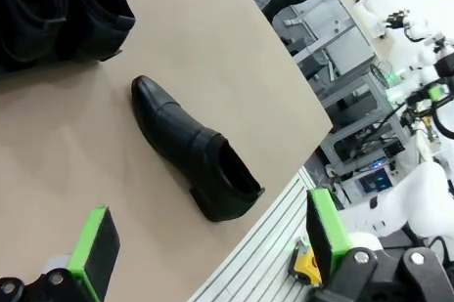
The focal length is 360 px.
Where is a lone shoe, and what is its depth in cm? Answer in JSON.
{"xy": [196, 151], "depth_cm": 51.3}
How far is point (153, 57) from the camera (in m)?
0.656
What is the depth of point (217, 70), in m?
0.776
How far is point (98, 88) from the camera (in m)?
0.536
